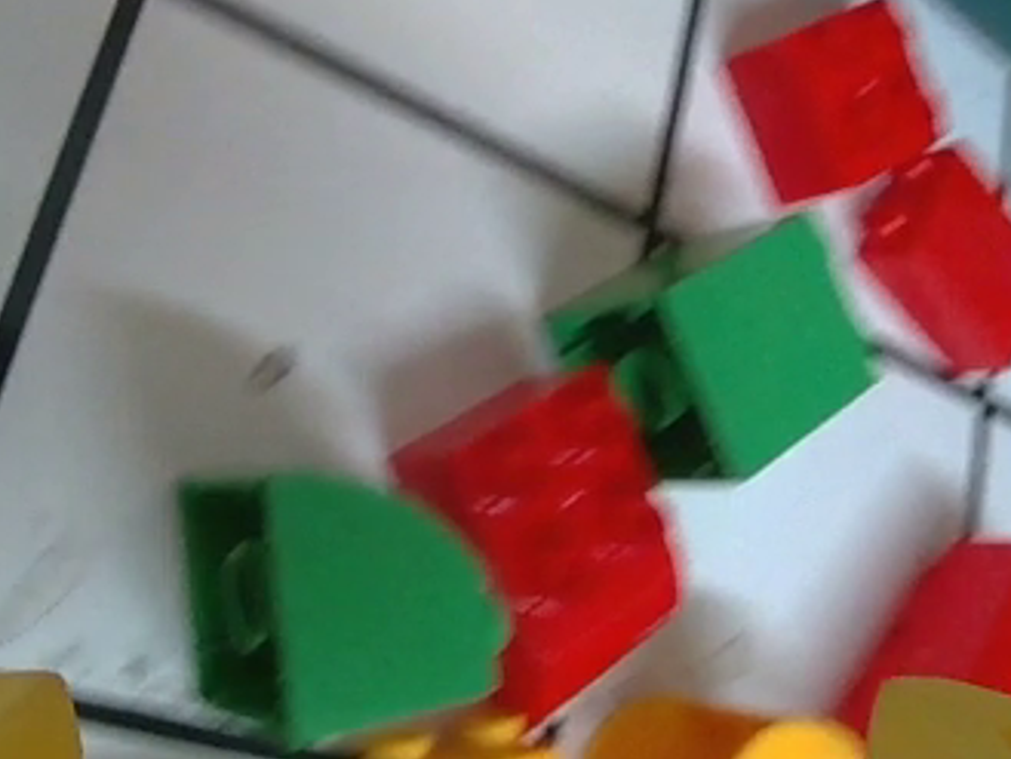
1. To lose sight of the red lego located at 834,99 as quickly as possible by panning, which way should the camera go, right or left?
left
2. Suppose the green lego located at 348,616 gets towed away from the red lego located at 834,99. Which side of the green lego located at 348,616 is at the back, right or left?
right
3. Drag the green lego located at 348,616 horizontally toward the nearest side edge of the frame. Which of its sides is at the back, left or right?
right
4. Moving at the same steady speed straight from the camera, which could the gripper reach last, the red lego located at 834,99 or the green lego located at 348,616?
the red lego
